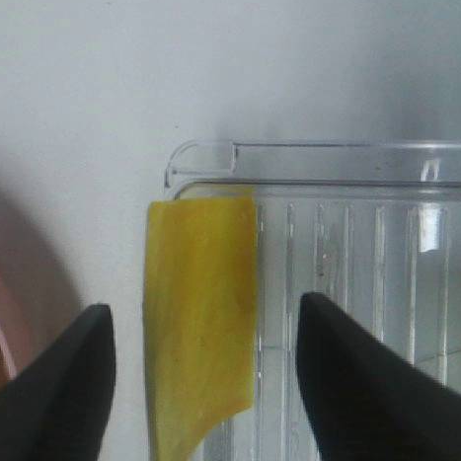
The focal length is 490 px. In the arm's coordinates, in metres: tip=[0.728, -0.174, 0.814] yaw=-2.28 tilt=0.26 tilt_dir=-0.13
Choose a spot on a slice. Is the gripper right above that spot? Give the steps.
Slice: pixel (199, 293)
Spot straight below the gripper: (206, 302)
Gap right in the image: about -0.002 m
Gap up in the image: about 0.002 m
Image right, in the arm's axes = (cos(yaw), sin(yaw)) = (cos(-2.28), sin(-2.28)) = (-0.651, -0.759)
Image up, in the arm's axes = (-sin(yaw), cos(yaw)) = (0.759, -0.651)
Move = gap right * image right + gap up * image up = -0.002 * (-0.651, -0.759) + 0.002 * (0.759, -0.651) = (0.003, 0.000) m
New position = tip + move = (0.728, -0.174) + (0.003, 0.000) = (0.731, -0.174) m
Length of the move = sqrt(0.003^2 + 0.000^2) = 0.003 m
Lined up (within 0.02 m)? 0.003 < 0.02, so yes
